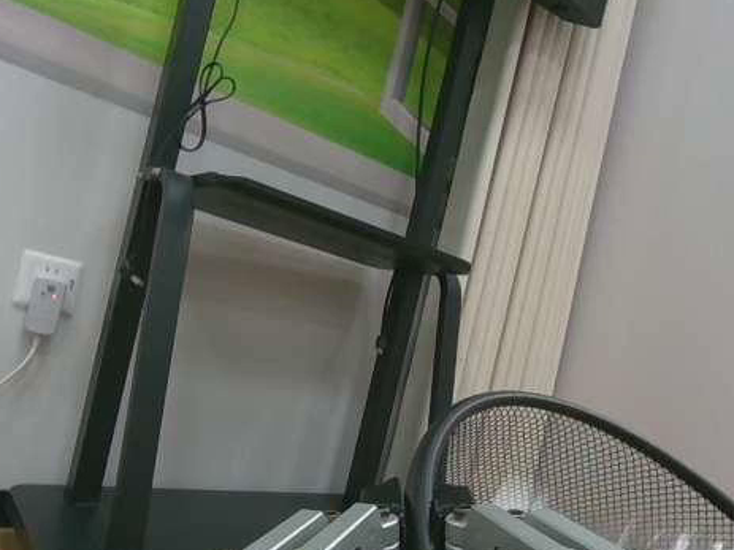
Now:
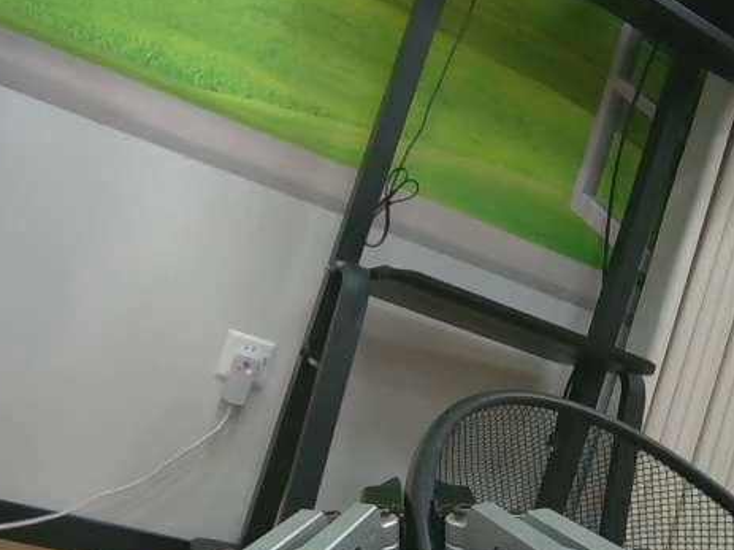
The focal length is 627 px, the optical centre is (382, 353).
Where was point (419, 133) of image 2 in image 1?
[230, 26]
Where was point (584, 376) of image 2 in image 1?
[405, 280]
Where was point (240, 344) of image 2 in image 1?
[40, 266]
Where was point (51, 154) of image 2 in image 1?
out of view
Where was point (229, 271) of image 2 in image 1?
[14, 182]
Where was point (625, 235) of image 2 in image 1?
[434, 143]
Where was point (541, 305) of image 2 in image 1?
[359, 212]
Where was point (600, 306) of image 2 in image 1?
[415, 212]
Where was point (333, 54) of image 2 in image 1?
out of view
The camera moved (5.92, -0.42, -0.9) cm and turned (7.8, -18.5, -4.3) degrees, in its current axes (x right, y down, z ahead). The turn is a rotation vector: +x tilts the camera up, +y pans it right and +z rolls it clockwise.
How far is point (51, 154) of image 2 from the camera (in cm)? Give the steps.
In image 1: out of view, so can't triangulate
Estimated depth ~ 98.4 cm
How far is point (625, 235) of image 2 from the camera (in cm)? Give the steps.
In image 1: (434, 143)
Lens distortion: small
Corrected for the turn = (434, 143) rotated by (-7.8, 18.5, 4.3) degrees = (659, 234)
Shift in x = 659 - 625 = 34 px
Pixels from centre = 659 - 382 = 277 px
Depth = (focal length * move right - pixels from centre * move ahead) / shift = (627 * 5.92 - 277 * (-0.9)) / 34 = (3711.84 - (-249.3)) / 34 = 3961.14 / 34 = 116.5 cm
